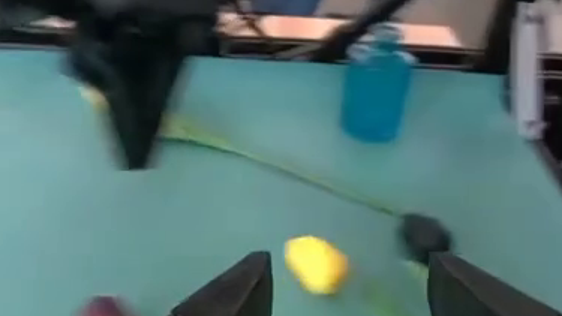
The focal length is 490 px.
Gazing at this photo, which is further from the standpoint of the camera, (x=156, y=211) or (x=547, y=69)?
(x=547, y=69)

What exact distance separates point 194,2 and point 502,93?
1.508 feet

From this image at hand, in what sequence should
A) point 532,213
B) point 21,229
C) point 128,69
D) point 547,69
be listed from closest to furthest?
point 128,69 → point 21,229 → point 532,213 → point 547,69

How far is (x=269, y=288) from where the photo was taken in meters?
0.093

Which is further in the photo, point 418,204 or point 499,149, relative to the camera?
point 499,149

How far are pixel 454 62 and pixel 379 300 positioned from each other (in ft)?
1.215

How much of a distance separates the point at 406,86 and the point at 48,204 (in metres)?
0.338

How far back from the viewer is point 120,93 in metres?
0.302

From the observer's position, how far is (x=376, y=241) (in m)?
0.393

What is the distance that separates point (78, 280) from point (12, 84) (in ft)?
0.944

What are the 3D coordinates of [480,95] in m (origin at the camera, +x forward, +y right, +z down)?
(0.583, 0.243, -0.076)

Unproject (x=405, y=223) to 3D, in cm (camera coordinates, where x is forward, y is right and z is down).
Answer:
(38.6, 10.1, 5.4)

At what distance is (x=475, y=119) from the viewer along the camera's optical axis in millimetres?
543

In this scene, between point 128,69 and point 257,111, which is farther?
point 257,111

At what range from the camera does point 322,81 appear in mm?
584

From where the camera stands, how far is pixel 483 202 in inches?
17.22

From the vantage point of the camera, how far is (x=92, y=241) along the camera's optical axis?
0.380 m

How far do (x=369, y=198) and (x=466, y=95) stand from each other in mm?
236

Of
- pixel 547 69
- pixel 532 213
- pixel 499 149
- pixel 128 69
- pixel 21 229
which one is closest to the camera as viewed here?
pixel 128 69

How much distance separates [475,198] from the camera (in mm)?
441

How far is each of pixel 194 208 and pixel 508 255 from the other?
266mm

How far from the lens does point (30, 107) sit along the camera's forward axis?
0.512 m

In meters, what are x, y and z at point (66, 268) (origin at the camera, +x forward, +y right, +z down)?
(0.360, -0.156, 0.082)
